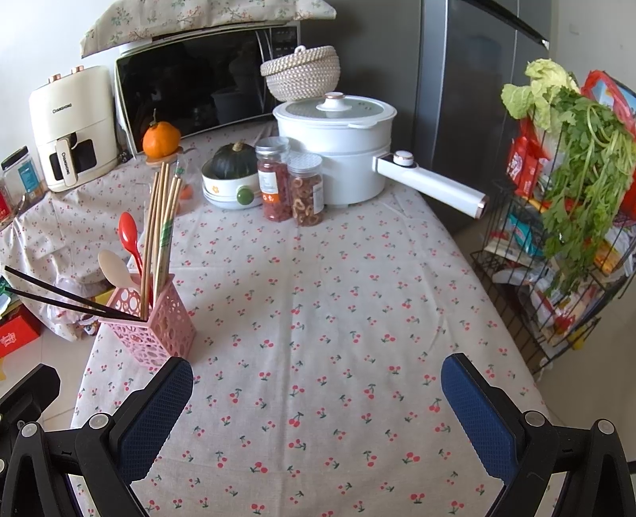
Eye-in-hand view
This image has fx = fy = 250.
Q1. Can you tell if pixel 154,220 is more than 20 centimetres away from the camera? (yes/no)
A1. yes

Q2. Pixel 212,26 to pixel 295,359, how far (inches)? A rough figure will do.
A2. about 27 inches

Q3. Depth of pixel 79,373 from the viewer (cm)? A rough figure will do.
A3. about 60 centimetres

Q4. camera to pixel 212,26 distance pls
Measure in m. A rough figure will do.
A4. about 0.46 metres

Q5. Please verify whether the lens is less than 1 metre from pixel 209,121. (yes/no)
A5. yes

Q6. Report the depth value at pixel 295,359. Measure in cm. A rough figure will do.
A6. about 34 centimetres

